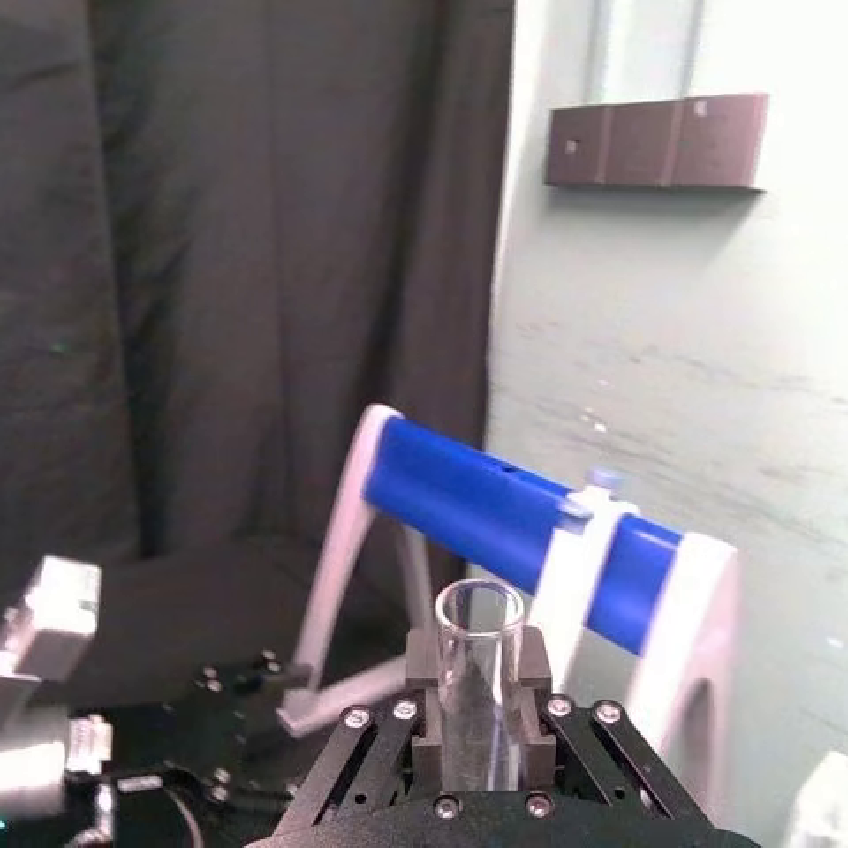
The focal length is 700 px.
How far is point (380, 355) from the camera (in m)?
0.941
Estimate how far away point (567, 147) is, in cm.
83.1
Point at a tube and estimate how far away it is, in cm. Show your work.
Location: (481, 617)
Edge pixels: (439, 685), (516, 685)
Span in pixels = 516 - 439 = 77 px
Physical span ≈ 1.5 cm
Distance from the camera = focal length · physical span / span in pixels = 700 · 1.5 / 77 = 13.6 cm
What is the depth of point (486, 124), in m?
0.891
